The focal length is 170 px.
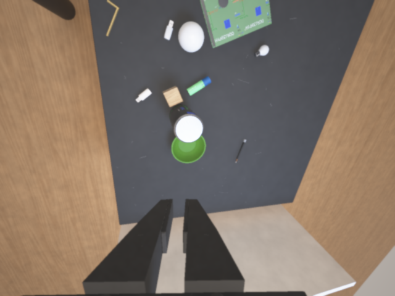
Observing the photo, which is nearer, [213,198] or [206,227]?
[206,227]

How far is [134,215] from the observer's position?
569 mm

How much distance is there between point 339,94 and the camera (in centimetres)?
142.4

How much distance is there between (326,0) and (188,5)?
1.221 feet

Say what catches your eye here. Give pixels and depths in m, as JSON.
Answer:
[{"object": "ball", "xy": [191, 36], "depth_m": 0.346}, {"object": "block", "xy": [173, 96], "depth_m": 0.406}, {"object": "can", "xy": [186, 123], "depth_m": 0.352}, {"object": "battery", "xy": [199, 86], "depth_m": 0.428}, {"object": "hex key", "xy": [113, 17], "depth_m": 0.344}, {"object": "plug", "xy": [144, 95], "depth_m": 0.410}]

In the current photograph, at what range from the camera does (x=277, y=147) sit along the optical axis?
0.600 metres

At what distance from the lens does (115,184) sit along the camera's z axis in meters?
0.504

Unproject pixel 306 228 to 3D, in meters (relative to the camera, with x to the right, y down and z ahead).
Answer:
(1.447, 1.064, 2.194)

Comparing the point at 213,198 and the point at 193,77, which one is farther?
the point at 213,198

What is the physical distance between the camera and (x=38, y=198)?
1.153 metres

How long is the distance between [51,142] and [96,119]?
30.9 centimetres

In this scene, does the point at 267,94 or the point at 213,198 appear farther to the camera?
the point at 213,198

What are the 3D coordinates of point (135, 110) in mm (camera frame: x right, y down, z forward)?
(-163, -97, 431)

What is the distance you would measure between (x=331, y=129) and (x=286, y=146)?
52.98 inches

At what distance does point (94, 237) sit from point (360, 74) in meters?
2.629

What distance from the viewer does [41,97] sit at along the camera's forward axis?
92.4cm

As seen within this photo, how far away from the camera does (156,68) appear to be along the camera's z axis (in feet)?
1.327

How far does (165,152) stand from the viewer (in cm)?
50.1
